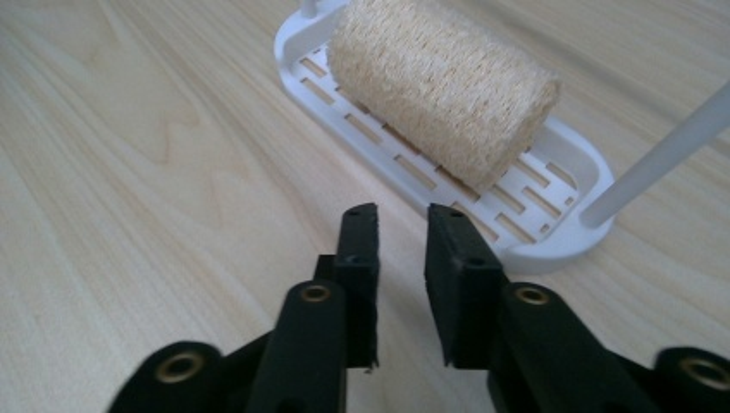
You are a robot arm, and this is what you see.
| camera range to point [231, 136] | 16.9 cm |
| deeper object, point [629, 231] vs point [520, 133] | Point [629, 231] |
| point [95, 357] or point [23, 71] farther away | Point [23, 71] |
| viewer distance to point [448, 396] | 12.1 cm |
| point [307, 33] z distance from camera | 18.2 cm |
